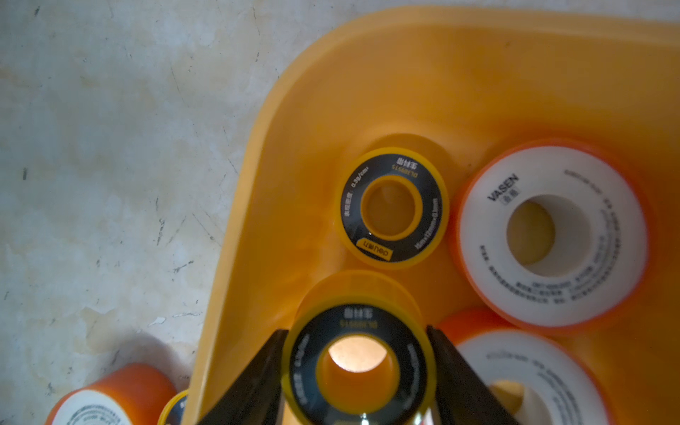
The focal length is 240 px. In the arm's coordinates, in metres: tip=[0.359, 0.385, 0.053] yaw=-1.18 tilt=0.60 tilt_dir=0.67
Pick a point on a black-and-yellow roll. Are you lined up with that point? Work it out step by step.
Black-and-yellow roll: at (357, 303)
Spot straight below the gripper: (349, 343)
Offset right in the image: about 0.007 m
Offset up in the image: about 0.020 m
Image right, in the arm's axes = (cos(yaw), sin(yaw)) = (cos(-1.18), sin(-1.18)) = (0.381, -0.925)
Image up, in the arm's axes = (-sin(yaw), cos(yaw)) = (0.925, 0.381)
Move = offset right * image right + offset up * image up = 0.007 * (0.381, -0.925) + 0.020 * (0.925, 0.381) = (0.021, 0.001) m
New position = tip + move = (0.359, 0.385) + (0.021, 0.001) = (0.380, 0.386) m
Length of the move = sqrt(0.021^2 + 0.001^2) = 0.021 m
Lined up (within 0.02 m)? 0.021 >= 0.02, so no
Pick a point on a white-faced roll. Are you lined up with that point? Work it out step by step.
White-faced roll: at (551, 295)
Spot straight below the gripper: (349, 343)
Offset right in the image: about 0.079 m
Offset up in the image: about 0.018 m
Image right, in the arm's axes = (cos(yaw), sin(yaw)) = (cos(-1.18), sin(-1.18)) = (0.381, -0.925)
Image up, in the arm's axes = (-sin(yaw), cos(yaw)) = (0.925, 0.381)
Move = offset right * image right + offset up * image up = 0.079 * (0.381, -0.925) + 0.018 * (0.925, 0.381) = (0.047, -0.066) m
New position = tip + move = (0.359, 0.385) + (0.047, -0.066) = (0.406, 0.319) m
Length of the move = sqrt(0.047^2 + (-0.066)^2) = 0.081 m
Lined up (within 0.02 m)? 0.081 >= 0.02, so no
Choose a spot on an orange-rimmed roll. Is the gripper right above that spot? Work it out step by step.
Orange-rimmed roll: at (126, 399)
Spot straight below the gripper: (349, 343)
Offset right in the image: about -0.119 m
Offset up in the image: about -0.040 m
Image right, in the arm's axes = (cos(yaw), sin(yaw)) = (cos(-1.18), sin(-1.18)) = (0.381, -0.925)
Image up, in the arm's axes = (-sin(yaw), cos(yaw)) = (0.925, 0.381)
Move = offset right * image right + offset up * image up = -0.119 * (0.381, -0.925) + (-0.040) * (0.925, 0.381) = (-0.082, 0.095) m
New position = tip + move = (0.359, 0.385) + (-0.082, 0.095) = (0.277, 0.480) m
Length of the move = sqrt((-0.082)^2 + 0.095^2) = 0.125 m
Lined up (within 0.02 m)? 0.125 >= 0.02, so no
